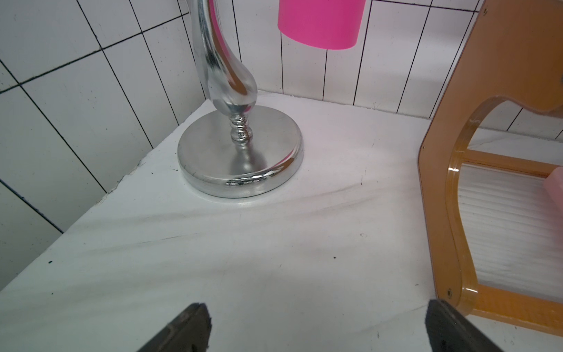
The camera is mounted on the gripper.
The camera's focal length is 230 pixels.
Operator: Find the distance between the point at (341,118) and the camera.
A. 243 mm
B. 171 mm
C. 489 mm
D. 345 mm
Robot: D
Operator: How far away from the viewer does the point at (70,213) sit?
A. 144 mm
B. 275 mm
Robot: B
Operator: What distance is the point at (63,268) from the camera at?
A. 206 mm
B. 71 mm
C. 121 mm
Robot: A
Operator: Depth estimate for the point at (186,259), please.
A. 204 mm
B. 96 mm
Robot: A
Operator: What's the distance to the point at (484,9) from the camera position?
A. 101 mm
B. 182 mm
Robot: B
Operator: Is the point at (180,106) nearer to the point the photo was taken from than the point at (187,189)?
A. Yes
B. No
Robot: B
Operator: Length of the straight line joining the point at (70,213) and the point at (180,106)?
A. 44 mm
B. 452 mm
C. 208 mm
D. 96 mm
Robot: C
Operator: From the point at (484,9), how far is the point at (186,259)?
A. 158 mm
B. 78 mm
C. 323 mm
D. 38 mm
Robot: C
